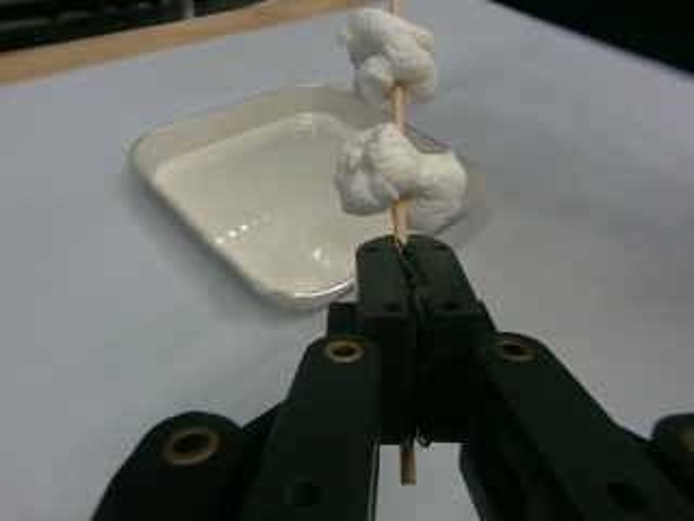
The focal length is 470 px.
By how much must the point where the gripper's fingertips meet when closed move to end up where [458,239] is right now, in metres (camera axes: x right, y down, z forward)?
(0.048, -0.019, 0.139)

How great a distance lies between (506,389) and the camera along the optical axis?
6.4 cm

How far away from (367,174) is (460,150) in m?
0.206

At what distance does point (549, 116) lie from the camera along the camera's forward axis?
362 mm

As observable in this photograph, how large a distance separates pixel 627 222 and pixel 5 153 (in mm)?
365

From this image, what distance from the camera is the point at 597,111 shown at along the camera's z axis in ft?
1.234

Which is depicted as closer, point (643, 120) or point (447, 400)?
point (447, 400)

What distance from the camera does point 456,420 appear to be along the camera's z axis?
0.081 m

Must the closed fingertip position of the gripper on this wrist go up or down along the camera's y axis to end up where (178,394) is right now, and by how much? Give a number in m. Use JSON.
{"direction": "down", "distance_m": 0.043}

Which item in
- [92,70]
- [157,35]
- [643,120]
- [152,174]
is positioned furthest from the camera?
[157,35]

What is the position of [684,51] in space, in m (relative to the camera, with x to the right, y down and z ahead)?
(0.506, -0.314, 0.691)

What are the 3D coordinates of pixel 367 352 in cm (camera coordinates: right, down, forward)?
(0.3, 1.4, 7.3)

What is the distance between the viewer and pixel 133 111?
31.1cm

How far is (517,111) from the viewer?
36.1cm

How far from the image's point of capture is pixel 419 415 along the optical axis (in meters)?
0.083

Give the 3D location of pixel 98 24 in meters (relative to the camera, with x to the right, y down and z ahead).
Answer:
(-0.942, -0.894, 1.793)

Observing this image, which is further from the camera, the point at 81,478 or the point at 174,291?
the point at 174,291

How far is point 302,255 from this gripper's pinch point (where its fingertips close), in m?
0.123

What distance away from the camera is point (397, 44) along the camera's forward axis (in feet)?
0.472

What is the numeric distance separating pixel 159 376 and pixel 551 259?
199mm

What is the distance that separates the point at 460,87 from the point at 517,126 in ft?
0.212

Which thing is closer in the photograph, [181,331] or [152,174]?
[181,331]

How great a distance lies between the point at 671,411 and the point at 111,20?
2.170 m

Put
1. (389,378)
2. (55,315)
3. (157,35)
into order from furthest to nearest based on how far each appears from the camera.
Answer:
(157,35) > (55,315) > (389,378)

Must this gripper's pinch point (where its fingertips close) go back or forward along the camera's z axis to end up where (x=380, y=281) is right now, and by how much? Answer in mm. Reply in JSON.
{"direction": "back", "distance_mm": 23}

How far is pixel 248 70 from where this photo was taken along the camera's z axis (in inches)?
14.45

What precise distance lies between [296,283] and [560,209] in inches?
6.65
